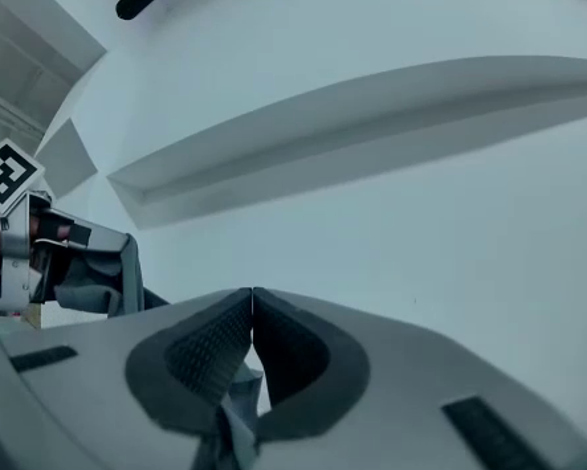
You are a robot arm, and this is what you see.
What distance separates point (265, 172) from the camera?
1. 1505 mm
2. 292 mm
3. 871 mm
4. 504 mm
4. 504 mm
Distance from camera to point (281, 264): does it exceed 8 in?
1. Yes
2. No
1. Yes
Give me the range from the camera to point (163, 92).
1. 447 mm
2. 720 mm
1. 447 mm
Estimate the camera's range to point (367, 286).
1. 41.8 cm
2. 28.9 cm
1. 41.8 cm
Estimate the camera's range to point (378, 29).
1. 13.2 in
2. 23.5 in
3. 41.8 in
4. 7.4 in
1. 13.2 in
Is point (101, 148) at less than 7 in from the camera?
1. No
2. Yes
1. No
